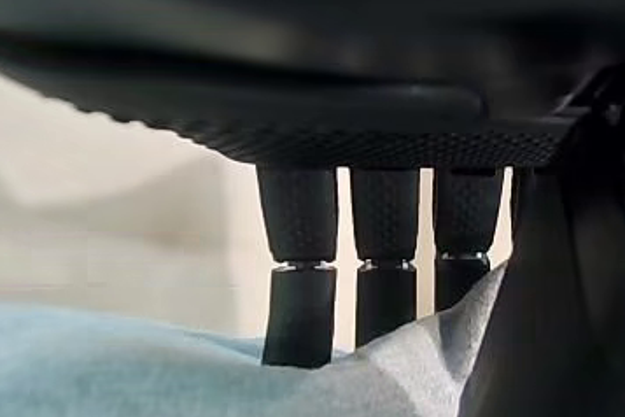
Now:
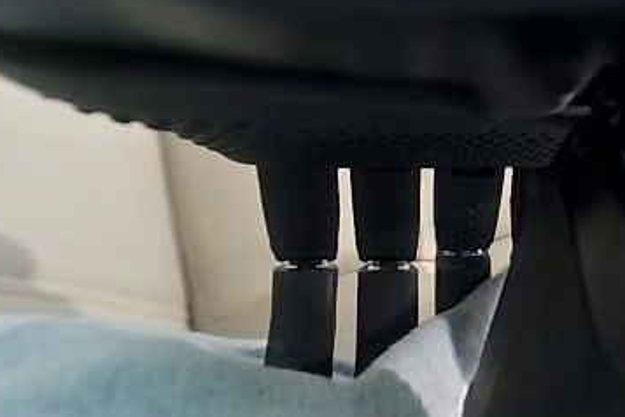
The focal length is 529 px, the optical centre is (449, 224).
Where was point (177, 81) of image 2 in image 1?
on the gripper
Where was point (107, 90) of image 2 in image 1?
on the gripper
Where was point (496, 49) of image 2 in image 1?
on the gripper
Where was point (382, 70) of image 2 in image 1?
on the gripper
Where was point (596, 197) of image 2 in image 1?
on the gripper
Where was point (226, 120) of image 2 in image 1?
on the gripper
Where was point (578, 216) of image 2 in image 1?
on the gripper
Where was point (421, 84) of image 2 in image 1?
on the gripper
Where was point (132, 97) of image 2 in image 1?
on the gripper
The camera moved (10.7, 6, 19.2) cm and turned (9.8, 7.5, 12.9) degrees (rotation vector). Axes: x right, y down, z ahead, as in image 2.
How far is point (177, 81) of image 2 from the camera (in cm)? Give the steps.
In image 1: it moves with the camera, so can't triangulate
Depth: about 6.5 cm
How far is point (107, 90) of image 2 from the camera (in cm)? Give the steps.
In image 1: it moves with the camera, so can't triangulate
Depth: about 6.6 cm
